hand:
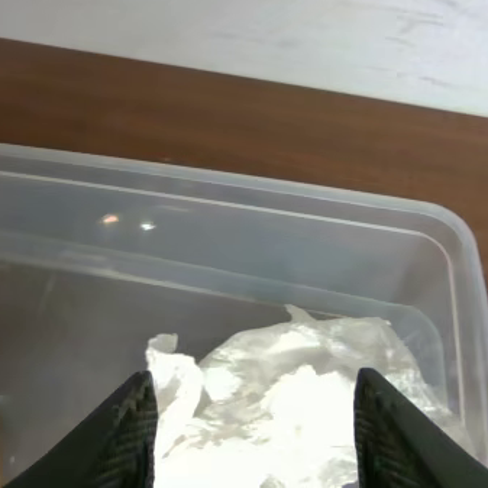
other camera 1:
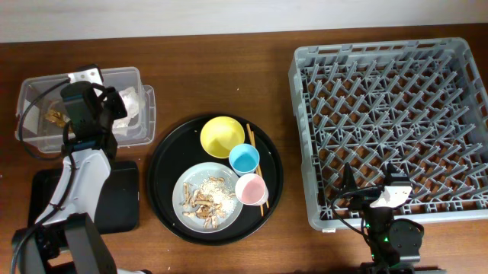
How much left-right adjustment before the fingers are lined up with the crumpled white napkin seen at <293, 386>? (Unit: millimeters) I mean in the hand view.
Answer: Right: 15 millimetres.
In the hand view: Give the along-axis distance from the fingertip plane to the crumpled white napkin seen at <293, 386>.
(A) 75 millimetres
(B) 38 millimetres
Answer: A
